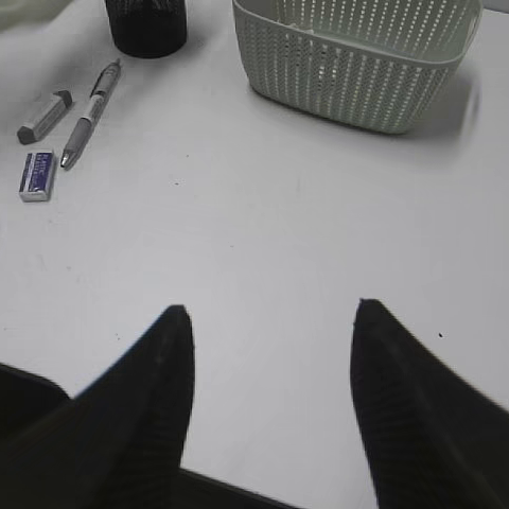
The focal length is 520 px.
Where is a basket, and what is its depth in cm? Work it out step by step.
Position in the image: (365, 64)
Opposite edges: (244, 66), (457, 66)
Size in the image = 457 - 244 = 213 px
True size ≈ 18.7 cm
Distance = focal length · true size / size in the image = 520 · 18.7 / 213 = 45.7 cm
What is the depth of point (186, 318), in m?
0.110
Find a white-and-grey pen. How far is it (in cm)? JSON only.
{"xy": [82, 133], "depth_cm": 45.6}
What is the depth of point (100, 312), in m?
0.365
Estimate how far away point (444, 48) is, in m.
0.514
